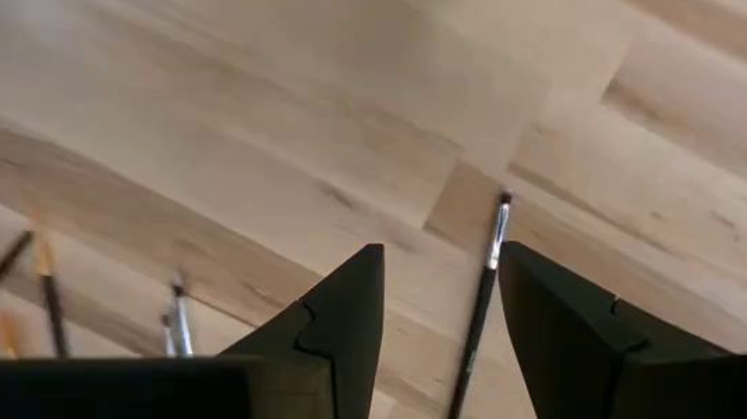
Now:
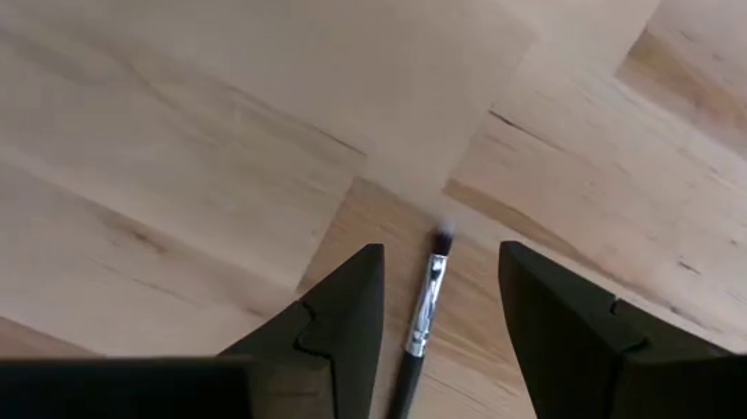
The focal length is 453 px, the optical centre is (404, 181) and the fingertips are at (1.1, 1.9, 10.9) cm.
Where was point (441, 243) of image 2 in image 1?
[505, 198]
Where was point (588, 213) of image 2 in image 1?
[592, 182]
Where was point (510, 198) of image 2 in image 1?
[544, 173]
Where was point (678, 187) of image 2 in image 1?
[645, 166]
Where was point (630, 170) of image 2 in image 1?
[615, 156]
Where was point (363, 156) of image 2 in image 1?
[462, 150]
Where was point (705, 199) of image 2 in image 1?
[664, 173]
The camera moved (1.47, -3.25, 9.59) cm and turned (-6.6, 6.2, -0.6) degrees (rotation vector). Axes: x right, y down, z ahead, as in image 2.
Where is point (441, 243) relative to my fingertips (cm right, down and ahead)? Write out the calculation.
Match in image 1: (505, 198)
Lens distortion: small
Without the rotation = (505, 198) rotated by (6.6, -6.2, 0.6) degrees = (455, 147)
Disparity in y = 147 − 243 = -96 px
Pixels from centre = 147 − 181 = -34 px
Depth = (focal length × move down − pixels from centre × move ahead) / disparity = (453 × (-3.25) − (-34) × 9.59) / (-96) = (-1472.25 − (-326.06)) / (-96) = -1146.19 / (-96) = 11.9 cm
Right of the camera = (x − centre x) × depth / focal length = (441 − 404) × 11.9 / 453 = 1.0 cm
Down from the camera = (y − centre y) × depth / focal length = (243 − 181) × 11.9 / 453 = 1.6 cm
Offset = (right, down, depth) − fingertips = (1.0, 1.6, 11.9) − (1.1, 1.9, 10.9) = (-0.1, -0.3, 1.0) cm
Would the fingertips close on that exact spot? maybe
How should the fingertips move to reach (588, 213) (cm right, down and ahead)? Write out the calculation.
Match in image 1: (592, 182)
Lens distortion: small
Without the rotation = (592, 182) rotated by (6.6, -6.2, 0.6) degrees = (538, 132)
Disparity in y = 132 − 213 = -81 px
Pixels from centre = 132 − 181 = -49 px
Depth = (focal length × move down − pixels from centre × move ahead) / disparity = (453 × (-3.25) − (-49) × 9.59) / (-81) = (-1472.25 − (-469.91)) / (-81) = -1002.34 / (-81) = 12.4 cm
Right of the camera = (x − centre x) × depth / focal length = (588 − 404) × 12.4 / 453 = 5.0 cm
Down from the camera = (y − centre y) × depth / focal length = (213 − 181) × 12.4 / 453 = 0.9 cm
Offset = (right, down, depth) − fingertips = (5.0, 0.9, 12.4) − (1.1, 1.9, 10.9) = (3.9, -1.0, 1.5) cm
Would the fingertips close on that exact spot? no
